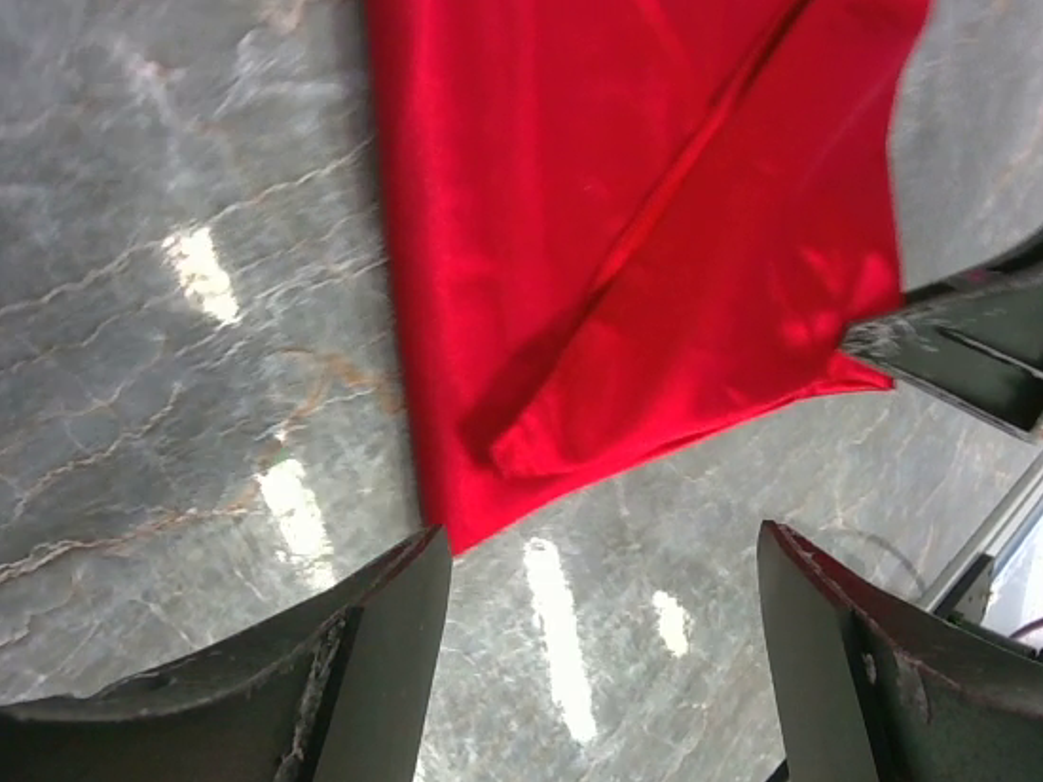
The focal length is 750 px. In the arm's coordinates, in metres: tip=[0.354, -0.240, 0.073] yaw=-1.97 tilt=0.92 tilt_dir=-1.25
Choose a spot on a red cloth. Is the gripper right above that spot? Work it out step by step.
Red cloth: pixel (640, 219)
Spot straight below the gripper: (450, 477)
Error right in the image ≈ 0.070 m
Error up in the image ≈ 0.060 m
Image right, in the arm's axes = (cos(yaw), sin(yaw)) = (cos(-1.97), sin(-1.97)) = (-0.389, -0.921)
Image up, in the arm's axes = (-sin(yaw), cos(yaw)) = (0.921, -0.389)
Move = error right × image right + error up × image up = 0.070 × (-0.389, -0.921) + 0.060 × (0.921, -0.389) = (0.028, -0.088) m
Target = tip + move = (0.354, -0.240) + (0.028, -0.088) = (0.382, -0.328) m
Distance to move = √(0.028² + (-0.088)²) = 0.092 m
Lined up (within 0.02 m)? 0.092 ≥ 0.02, so no
